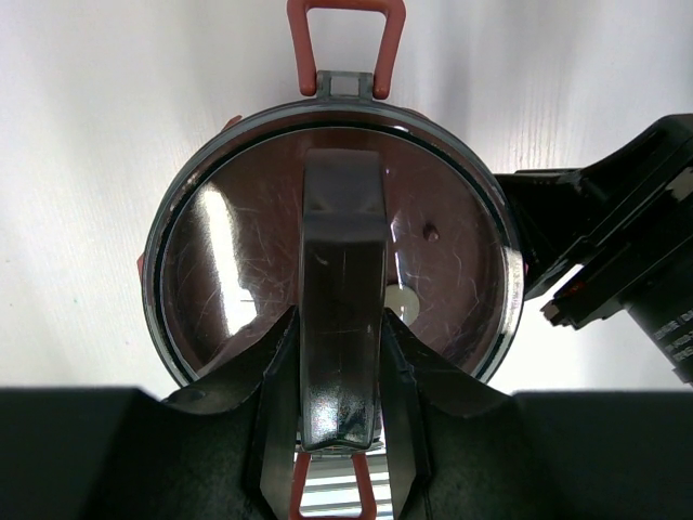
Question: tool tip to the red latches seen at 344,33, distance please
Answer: I'd put it at 220 mm.

